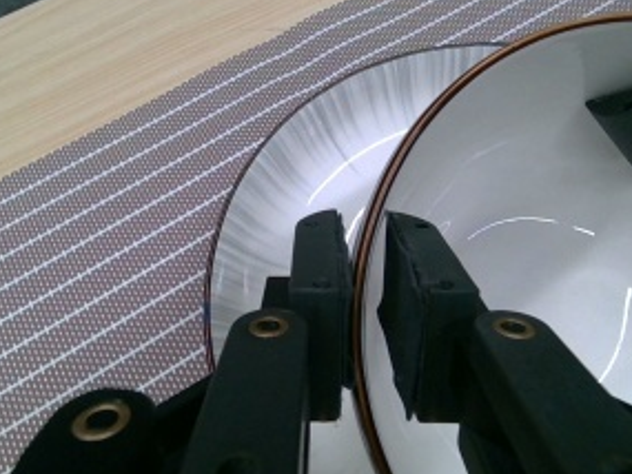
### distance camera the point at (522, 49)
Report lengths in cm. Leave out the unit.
9

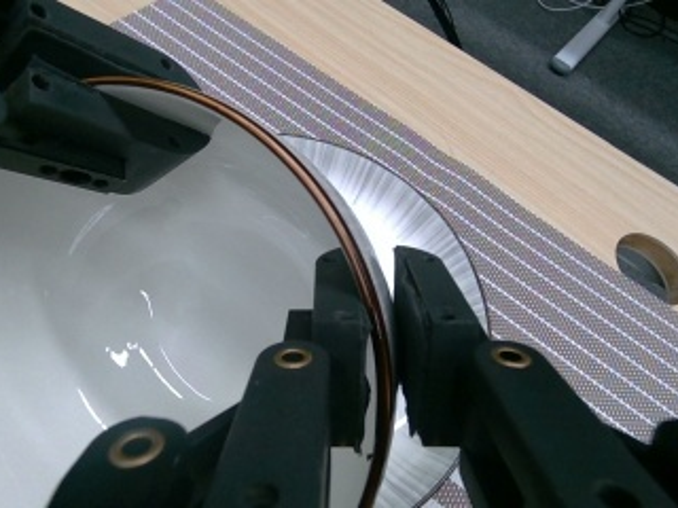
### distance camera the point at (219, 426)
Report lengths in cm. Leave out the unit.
6

